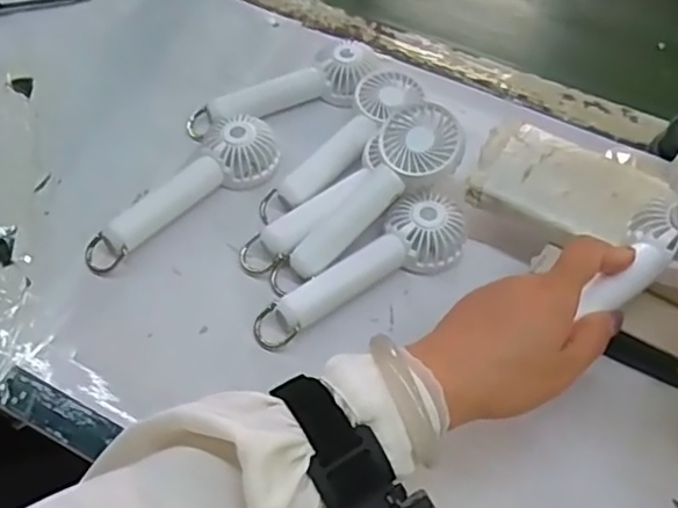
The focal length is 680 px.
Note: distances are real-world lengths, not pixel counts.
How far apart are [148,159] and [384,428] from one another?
12.46 inches

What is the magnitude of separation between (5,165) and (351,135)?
268 millimetres

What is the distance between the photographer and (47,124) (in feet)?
1.81

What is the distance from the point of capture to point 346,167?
0.51 metres

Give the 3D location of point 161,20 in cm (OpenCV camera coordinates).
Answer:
(-16.0, -21.2, 61.8)

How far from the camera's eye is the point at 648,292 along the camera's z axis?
1.337ft

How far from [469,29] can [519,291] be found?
0.40m

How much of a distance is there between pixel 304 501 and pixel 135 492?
0.07 meters

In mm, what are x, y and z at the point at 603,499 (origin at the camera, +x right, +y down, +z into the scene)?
(153, 142, 395)

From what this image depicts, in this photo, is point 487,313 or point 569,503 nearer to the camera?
point 487,313

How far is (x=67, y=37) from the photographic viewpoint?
0.60m

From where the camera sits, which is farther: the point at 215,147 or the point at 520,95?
the point at 520,95

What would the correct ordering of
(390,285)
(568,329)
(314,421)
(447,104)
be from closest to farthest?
(314,421), (568,329), (390,285), (447,104)

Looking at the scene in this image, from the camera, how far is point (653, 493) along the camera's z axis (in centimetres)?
39.5

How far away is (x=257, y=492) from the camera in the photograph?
0.927ft

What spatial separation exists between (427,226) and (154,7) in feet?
1.16

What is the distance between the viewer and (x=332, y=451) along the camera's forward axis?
310 millimetres

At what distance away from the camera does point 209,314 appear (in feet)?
1.50

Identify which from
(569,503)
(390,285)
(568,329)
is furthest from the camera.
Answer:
(390,285)

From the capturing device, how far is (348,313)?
45.3cm

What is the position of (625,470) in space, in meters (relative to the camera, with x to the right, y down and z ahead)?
(0.169, 0.128, 0.402)

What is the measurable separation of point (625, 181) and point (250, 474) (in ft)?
1.05
